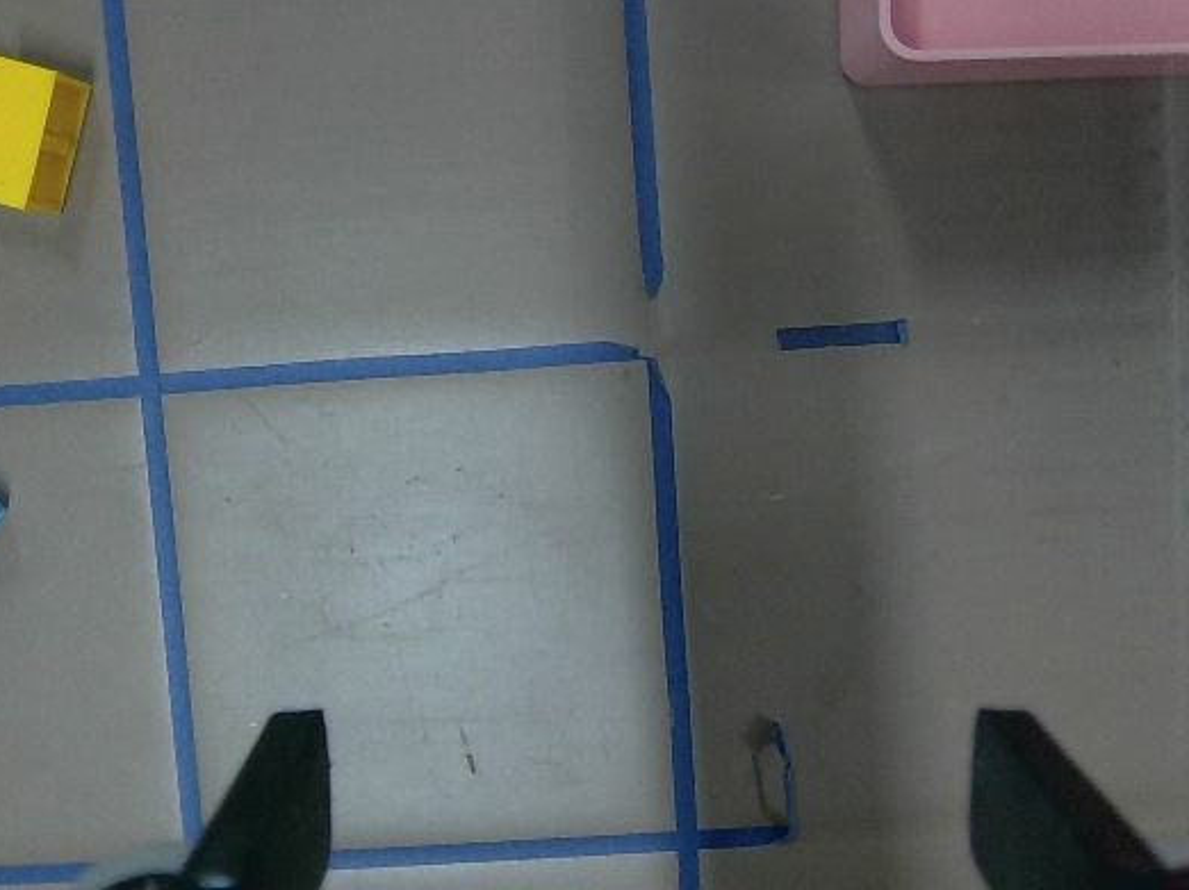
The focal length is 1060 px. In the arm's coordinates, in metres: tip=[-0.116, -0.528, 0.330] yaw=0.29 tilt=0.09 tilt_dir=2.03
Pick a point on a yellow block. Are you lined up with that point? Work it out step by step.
Yellow block: at (10, 151)
Where the gripper would land: (619, 451)
Offset right in the image: about -0.263 m
Offset up in the image: about 0.140 m
Image right, in the arm's axes = (cos(yaw), sin(yaw)) = (cos(0.29), sin(0.29)) = (0.958, 0.286)
Image up, in the arm's axes = (-sin(yaw), cos(yaw)) = (-0.286, 0.958)
Move = offset right * image right + offset up * image up = -0.263 * (0.958, 0.286) + 0.140 * (-0.286, 0.958) = (-0.292, 0.059) m
Target = tip + move = (-0.116, -0.528) + (-0.292, 0.059) = (-0.408, -0.469) m
Length of the move = sqrt((-0.292)^2 + 0.059^2) = 0.298 m
Lined up (within 0.02 m)? 0.298 >= 0.02, so no
